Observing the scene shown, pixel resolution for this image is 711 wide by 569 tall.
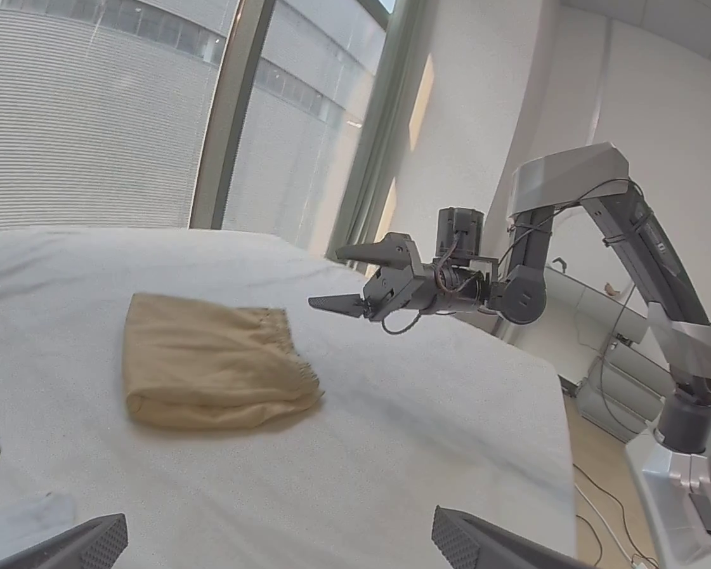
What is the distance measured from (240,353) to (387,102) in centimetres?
210.3

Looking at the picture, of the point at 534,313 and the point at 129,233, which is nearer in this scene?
the point at 534,313

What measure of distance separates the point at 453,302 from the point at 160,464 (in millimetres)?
353

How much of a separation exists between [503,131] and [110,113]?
1.989 metres

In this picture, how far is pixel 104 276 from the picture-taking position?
0.543m

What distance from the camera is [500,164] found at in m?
1.928

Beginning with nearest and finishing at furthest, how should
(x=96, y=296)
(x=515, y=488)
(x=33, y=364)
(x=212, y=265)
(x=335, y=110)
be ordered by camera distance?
1. (x=33, y=364)
2. (x=515, y=488)
3. (x=96, y=296)
4. (x=212, y=265)
5. (x=335, y=110)

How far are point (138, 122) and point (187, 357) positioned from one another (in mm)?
1241

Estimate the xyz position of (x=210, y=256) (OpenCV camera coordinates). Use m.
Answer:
(-0.427, -0.096, 0.933)

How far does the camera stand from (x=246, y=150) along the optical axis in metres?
1.492

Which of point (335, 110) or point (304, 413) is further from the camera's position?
point (335, 110)

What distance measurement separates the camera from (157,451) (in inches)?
9.08

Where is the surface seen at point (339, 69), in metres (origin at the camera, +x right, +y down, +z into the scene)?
(-0.040, -1.268, 1.831)

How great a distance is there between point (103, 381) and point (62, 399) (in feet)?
0.177

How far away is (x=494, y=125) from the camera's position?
1921 mm

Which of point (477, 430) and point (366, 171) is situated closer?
point (477, 430)

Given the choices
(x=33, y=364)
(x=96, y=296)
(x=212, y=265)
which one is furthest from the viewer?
(x=212, y=265)

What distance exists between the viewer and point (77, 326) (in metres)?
0.351

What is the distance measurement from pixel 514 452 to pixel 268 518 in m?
0.410

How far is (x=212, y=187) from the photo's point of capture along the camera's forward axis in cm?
139.9

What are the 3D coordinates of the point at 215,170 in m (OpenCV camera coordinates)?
(-0.601, -0.536, 1.383)

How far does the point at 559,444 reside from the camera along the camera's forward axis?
1.806 feet

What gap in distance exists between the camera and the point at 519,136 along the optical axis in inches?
77.42
